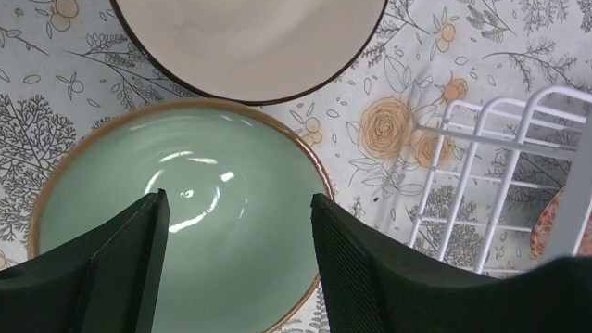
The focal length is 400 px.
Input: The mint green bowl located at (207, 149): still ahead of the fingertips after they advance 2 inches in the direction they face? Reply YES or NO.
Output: NO.
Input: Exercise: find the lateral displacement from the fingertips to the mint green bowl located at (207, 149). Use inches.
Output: It comes to 0.5 inches to the left.
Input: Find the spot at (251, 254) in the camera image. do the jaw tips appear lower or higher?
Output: In the camera image, the jaw tips appear higher than the spot at (251, 254).
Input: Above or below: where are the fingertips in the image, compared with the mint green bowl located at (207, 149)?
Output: The fingertips appear below the mint green bowl located at (207, 149) in the image.
